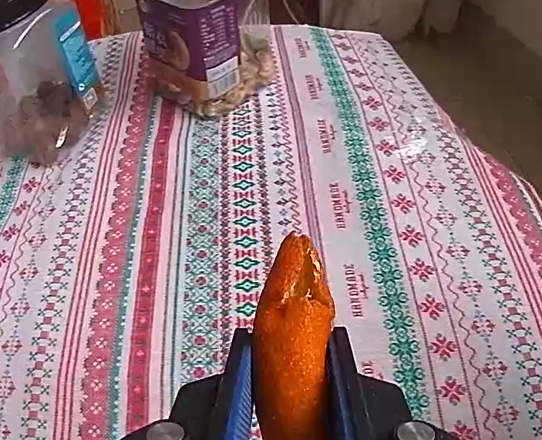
What's the depth to the spot at <62, 30>, in metres? Leave out the unit.
Answer:
0.336
How far from the camera would you say the spot at <246, 45> is, in metres? Leave out the unit.
Answer:
0.385
How far is the spot at <269, 383> from where the picture was taken, in metres? Leave out the unit.
Answer:
0.101
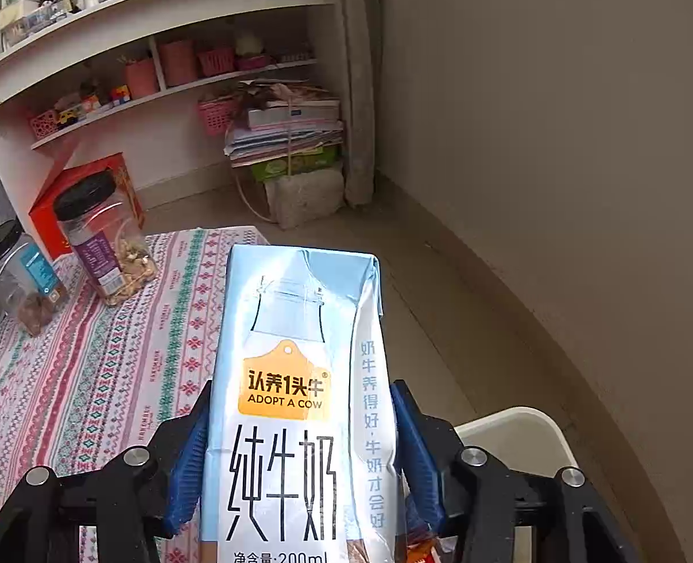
What's the depth to the spot at <552, 103>, in metres? Leave out the unit.
Answer:
0.429
How far from the camera would you say the spot at <432, 178> is, in metres? Leave out the unit.
Answer:
0.830
How far is the spot at <548, 148> from where the picture was taken, in metres? Leave out the unit.
Answer:
0.474
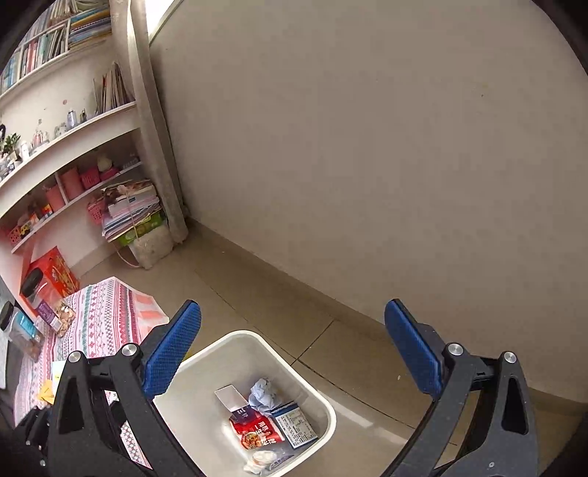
What's the depth to the spot at <149, 77>, in metres? Leave out the unit.
Answer:
0.599
How far from the camera would you say the spot at <359, 265> is, in metres? Leave out the unit.
Answer:
0.468
How far is the spot at <307, 99> from where the picture was taken, in metres? Leave out the unit.
Answer:
0.355
